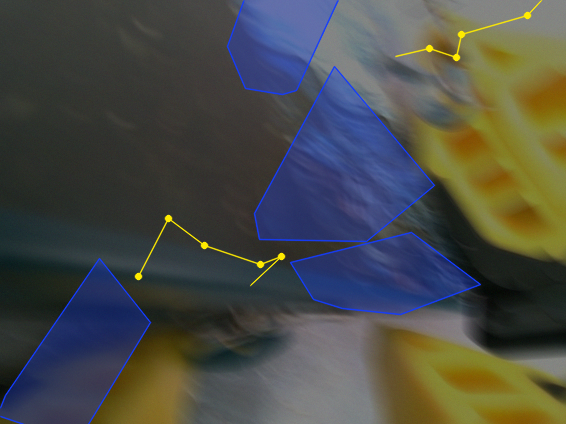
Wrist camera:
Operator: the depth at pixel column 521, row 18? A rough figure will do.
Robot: Maybe 8 cm.
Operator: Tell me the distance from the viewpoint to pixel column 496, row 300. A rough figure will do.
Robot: That's 13 cm.
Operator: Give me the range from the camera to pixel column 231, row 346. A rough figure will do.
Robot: Looks like 9 cm.
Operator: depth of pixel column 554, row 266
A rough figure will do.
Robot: I'd estimate 9 cm.
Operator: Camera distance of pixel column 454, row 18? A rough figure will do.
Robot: That's 8 cm.
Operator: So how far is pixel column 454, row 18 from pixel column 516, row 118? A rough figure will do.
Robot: It's about 3 cm.
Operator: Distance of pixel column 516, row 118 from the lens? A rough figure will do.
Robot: The camera is 8 cm from pixel column 516, row 118.
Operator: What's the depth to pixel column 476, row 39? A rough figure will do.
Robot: 8 cm, roughly.
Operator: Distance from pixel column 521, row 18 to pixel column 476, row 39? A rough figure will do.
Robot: It comes to 1 cm.
